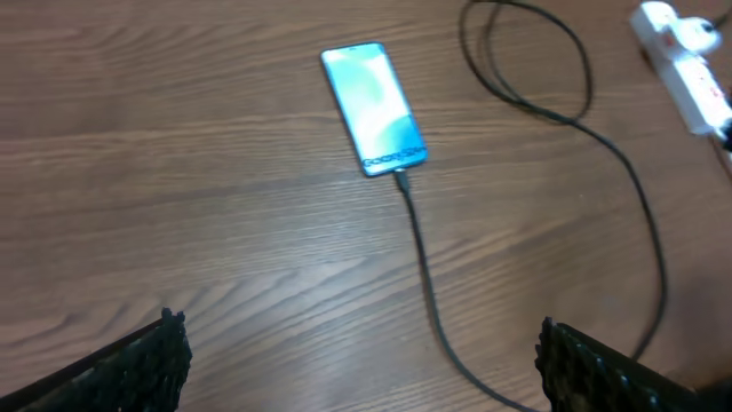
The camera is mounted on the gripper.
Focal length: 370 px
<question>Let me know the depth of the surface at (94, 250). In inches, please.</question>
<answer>About 12.4 in</answer>
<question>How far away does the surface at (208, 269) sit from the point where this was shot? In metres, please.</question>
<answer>About 0.330 m</answer>
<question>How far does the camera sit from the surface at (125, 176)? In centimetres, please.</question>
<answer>About 33.9 cm</answer>
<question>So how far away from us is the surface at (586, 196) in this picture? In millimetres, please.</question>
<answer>About 441 mm</answer>
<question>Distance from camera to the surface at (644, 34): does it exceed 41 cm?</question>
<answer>Yes</answer>
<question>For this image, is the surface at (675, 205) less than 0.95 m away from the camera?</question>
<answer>Yes</answer>
